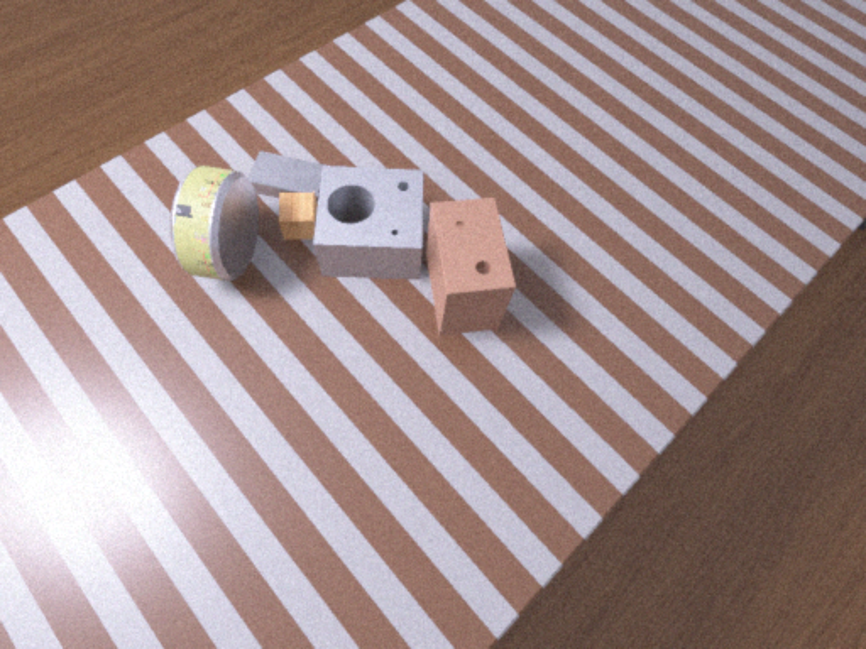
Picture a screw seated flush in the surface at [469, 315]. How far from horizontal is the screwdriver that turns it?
about 0 deg
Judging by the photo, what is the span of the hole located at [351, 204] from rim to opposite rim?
about 1.5 in
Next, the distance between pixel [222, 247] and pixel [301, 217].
about 3.0 in
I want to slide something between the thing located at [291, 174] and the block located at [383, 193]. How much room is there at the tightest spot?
about 0.3 in
